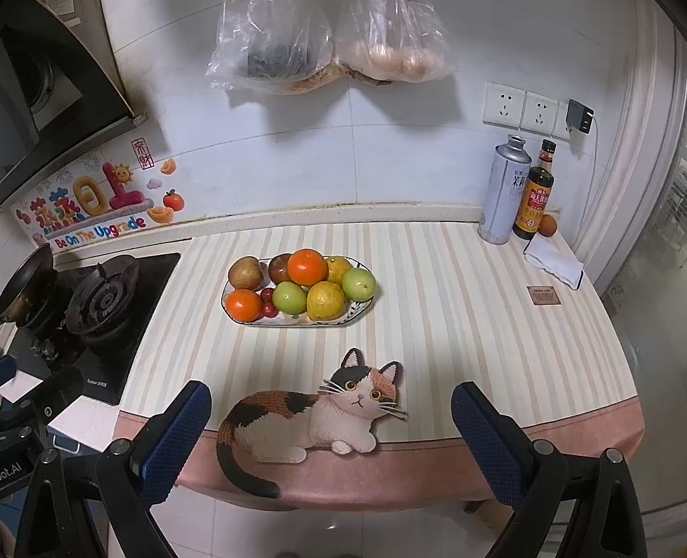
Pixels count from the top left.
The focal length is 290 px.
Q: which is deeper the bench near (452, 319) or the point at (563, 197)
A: point at (563, 197)
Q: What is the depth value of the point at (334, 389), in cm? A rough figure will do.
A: 42
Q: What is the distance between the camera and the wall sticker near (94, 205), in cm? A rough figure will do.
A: 61
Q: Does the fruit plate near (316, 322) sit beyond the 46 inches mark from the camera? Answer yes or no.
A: No.
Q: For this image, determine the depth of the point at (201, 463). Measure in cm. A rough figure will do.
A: 33
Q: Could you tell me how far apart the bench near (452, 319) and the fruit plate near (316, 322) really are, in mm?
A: 234
